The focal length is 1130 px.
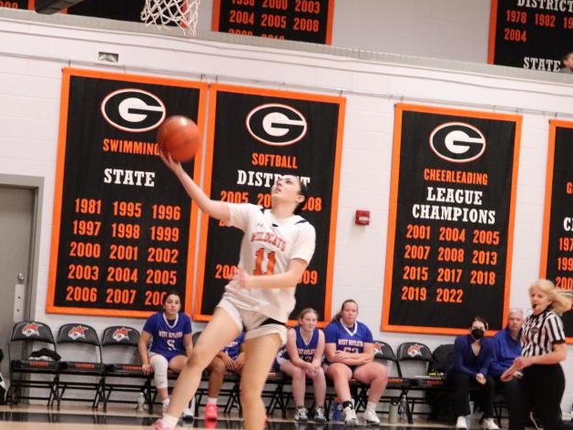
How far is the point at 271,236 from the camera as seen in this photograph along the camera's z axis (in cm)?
643

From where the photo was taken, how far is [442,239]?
42.0 feet

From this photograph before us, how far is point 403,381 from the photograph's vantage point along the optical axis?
39.5ft

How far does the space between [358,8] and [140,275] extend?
553 cm

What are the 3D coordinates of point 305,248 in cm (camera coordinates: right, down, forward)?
(11, 19, 646)

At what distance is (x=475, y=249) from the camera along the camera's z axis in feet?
42.3

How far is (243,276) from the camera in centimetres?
611

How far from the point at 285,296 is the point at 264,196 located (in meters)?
5.95

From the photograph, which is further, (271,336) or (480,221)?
(480,221)

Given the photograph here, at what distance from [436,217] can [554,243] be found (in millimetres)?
1510

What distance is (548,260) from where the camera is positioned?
13.1m

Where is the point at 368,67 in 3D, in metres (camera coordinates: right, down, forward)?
(0.92, -1.66, 12.63)

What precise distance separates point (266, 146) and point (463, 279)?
2.73m

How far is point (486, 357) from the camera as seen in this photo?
12193mm

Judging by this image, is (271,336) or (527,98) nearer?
(271,336)

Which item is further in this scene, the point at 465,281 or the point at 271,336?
the point at 465,281

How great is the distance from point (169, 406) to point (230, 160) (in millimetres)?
6329

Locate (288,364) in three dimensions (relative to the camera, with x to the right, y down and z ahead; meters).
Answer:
(0.02, 1.56, 11.75)

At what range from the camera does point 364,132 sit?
12670mm

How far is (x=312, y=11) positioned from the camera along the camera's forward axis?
49.7 feet

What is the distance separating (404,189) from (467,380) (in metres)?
2.28
